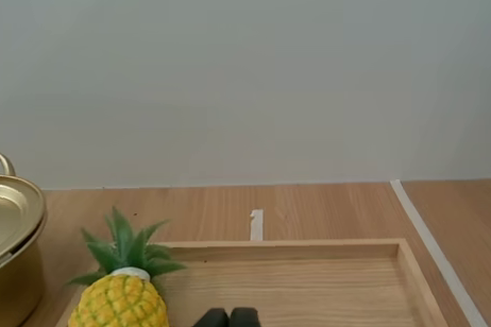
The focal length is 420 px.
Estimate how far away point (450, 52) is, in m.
0.419
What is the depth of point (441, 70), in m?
0.428
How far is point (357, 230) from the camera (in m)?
0.402
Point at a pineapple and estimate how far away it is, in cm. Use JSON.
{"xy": [118, 326], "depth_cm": 22.3}
